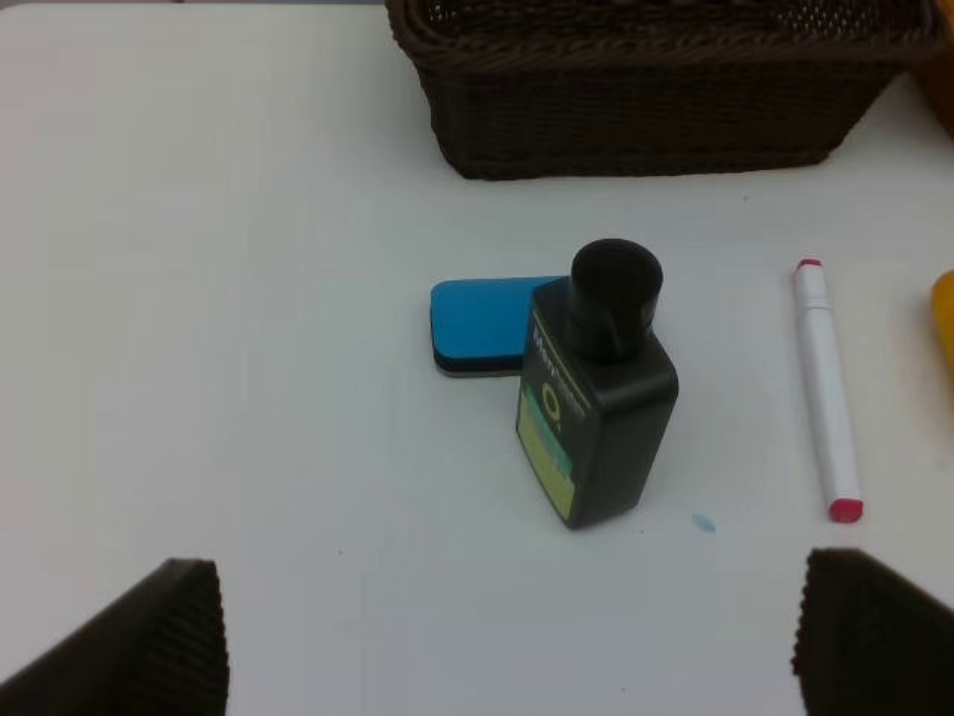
In this picture, the dark green pump bottle at x=596, y=404 is left of the gripper or right? Reply in plain English. Answer: Easy: right.
How far does the blue flat eraser at x=477, y=319 sit to either side of the jaws? Answer in cm. Reply in plain English. Answer: Something like 0.5 cm left.
How far does the hand have to reach forward to get level with the dark green pump bottle at x=596, y=404? Answer in cm. Reply in plain English. Answer: 18.9 cm or so.
